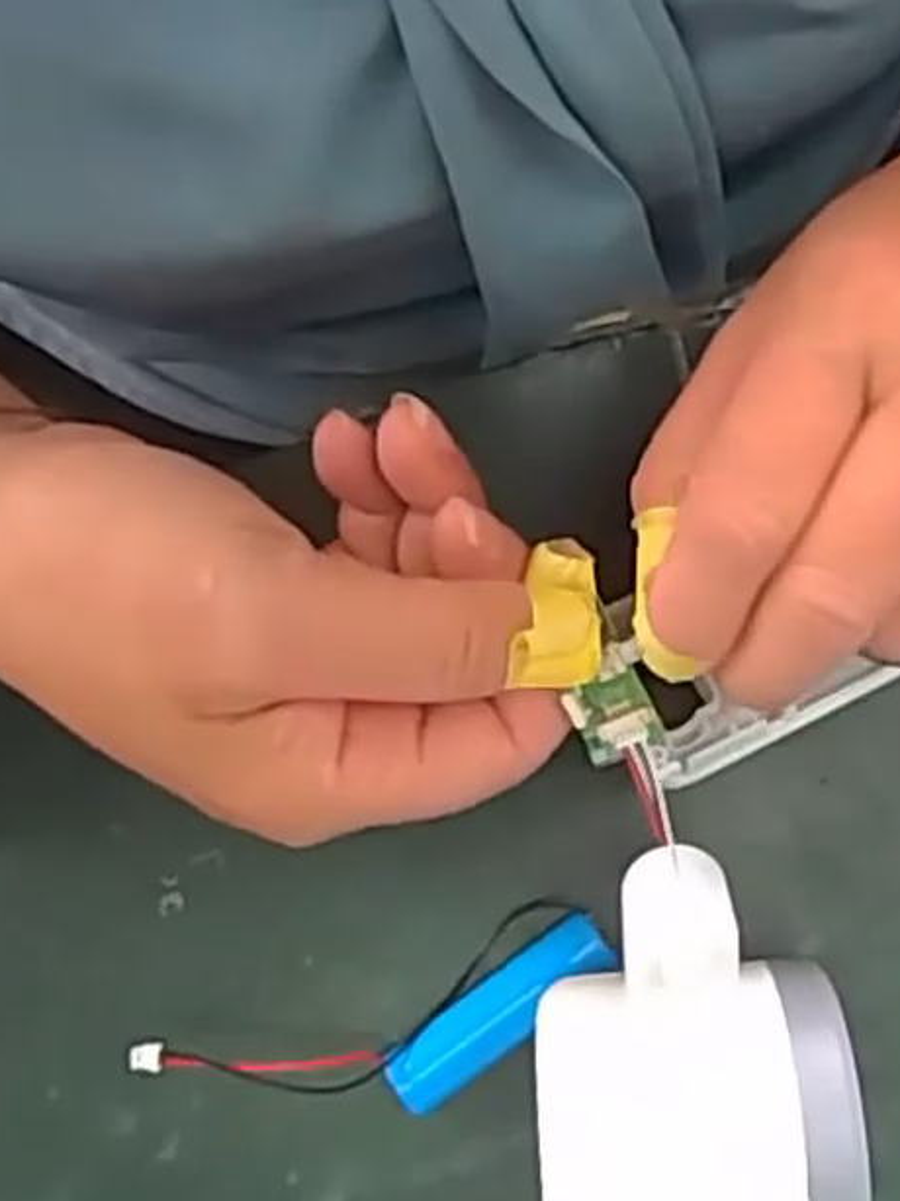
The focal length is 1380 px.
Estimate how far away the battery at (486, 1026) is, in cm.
28.0
